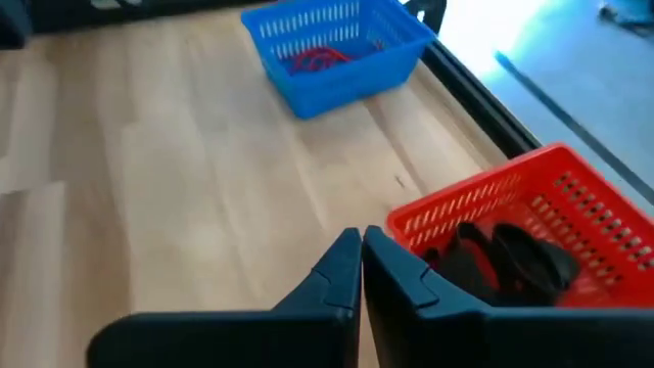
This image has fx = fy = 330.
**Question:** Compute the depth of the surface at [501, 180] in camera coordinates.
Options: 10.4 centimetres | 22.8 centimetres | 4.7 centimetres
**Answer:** 22.8 centimetres

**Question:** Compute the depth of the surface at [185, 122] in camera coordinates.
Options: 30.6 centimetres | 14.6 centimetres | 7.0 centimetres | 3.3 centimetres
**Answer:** 30.6 centimetres

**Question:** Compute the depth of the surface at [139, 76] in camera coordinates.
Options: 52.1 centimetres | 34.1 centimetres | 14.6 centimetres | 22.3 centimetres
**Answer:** 34.1 centimetres

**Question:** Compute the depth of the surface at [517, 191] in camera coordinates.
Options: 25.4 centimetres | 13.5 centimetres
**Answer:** 25.4 centimetres

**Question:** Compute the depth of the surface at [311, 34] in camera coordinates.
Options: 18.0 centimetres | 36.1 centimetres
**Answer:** 36.1 centimetres

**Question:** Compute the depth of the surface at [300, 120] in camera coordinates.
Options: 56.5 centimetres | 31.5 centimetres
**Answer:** 31.5 centimetres

